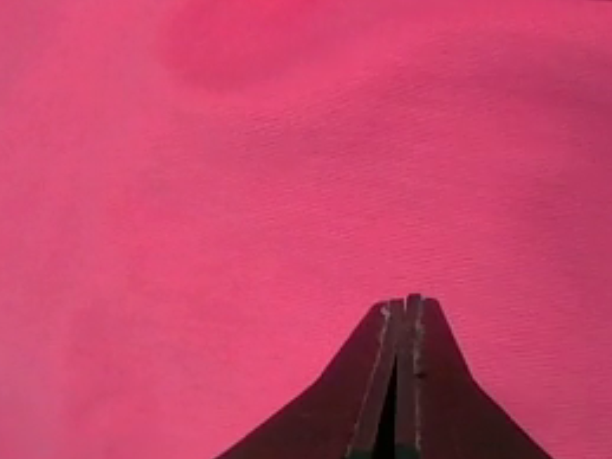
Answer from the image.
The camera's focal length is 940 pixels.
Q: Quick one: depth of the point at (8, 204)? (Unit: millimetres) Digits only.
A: 308
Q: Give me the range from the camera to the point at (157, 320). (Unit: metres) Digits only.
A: 0.262
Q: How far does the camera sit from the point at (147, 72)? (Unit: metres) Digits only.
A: 0.256
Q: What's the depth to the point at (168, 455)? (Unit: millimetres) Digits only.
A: 263
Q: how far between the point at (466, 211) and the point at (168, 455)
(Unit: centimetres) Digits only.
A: 11.3
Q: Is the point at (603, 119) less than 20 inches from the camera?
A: Yes.
